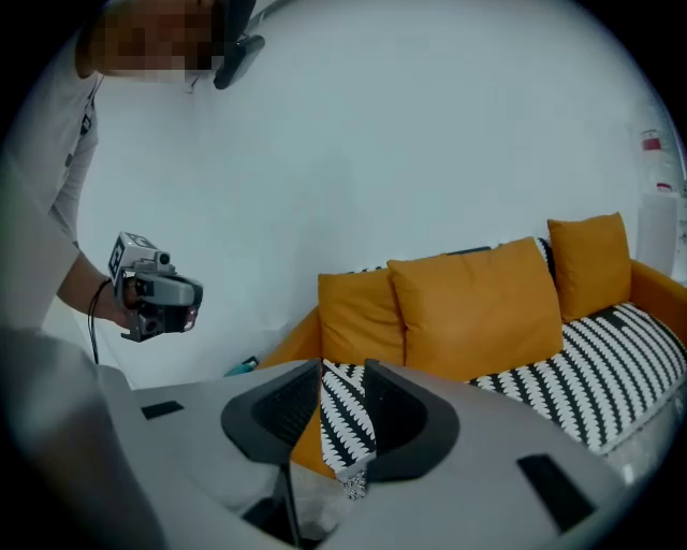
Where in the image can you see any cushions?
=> (472,302)
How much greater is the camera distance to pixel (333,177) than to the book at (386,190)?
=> Can't see any book
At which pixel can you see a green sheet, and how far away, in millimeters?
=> Green sheet not found
